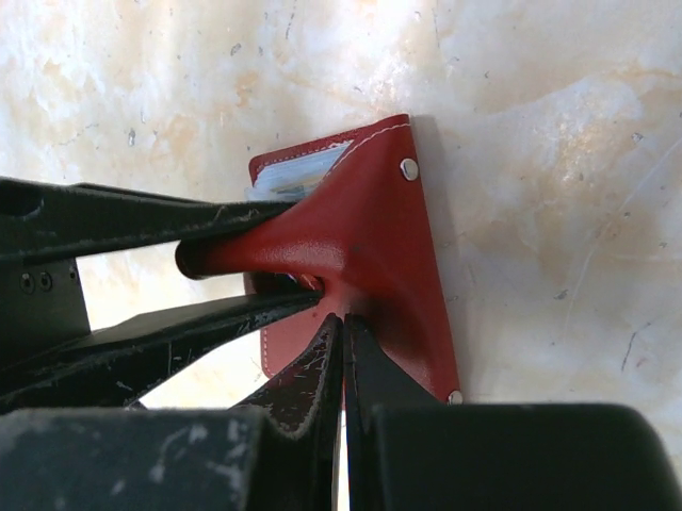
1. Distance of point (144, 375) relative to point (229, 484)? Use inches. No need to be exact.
4 inches.
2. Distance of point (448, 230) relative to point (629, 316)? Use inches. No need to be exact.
2 inches.
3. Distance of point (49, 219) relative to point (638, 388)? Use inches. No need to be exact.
6 inches.
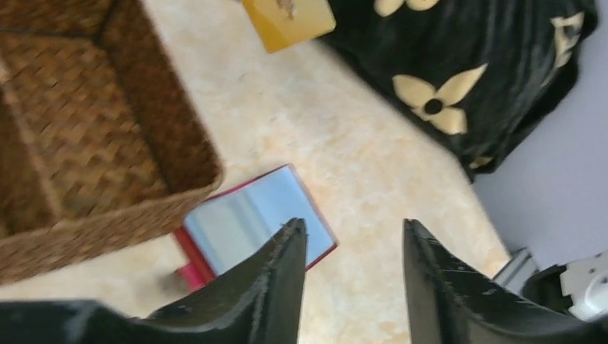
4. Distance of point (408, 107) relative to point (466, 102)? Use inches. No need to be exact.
4 inches.
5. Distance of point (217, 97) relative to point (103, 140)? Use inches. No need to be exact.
5 inches.
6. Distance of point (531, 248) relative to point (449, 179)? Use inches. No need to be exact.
9 inches.
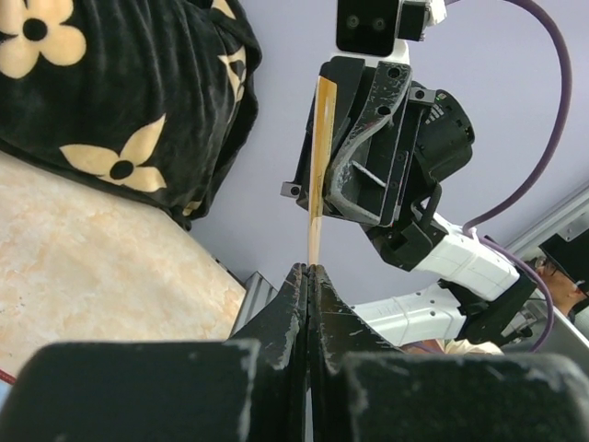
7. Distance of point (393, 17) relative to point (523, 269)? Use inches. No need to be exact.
15 inches.
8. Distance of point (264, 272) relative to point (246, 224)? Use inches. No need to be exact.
4 inches.
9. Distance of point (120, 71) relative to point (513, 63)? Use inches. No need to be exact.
25 inches.
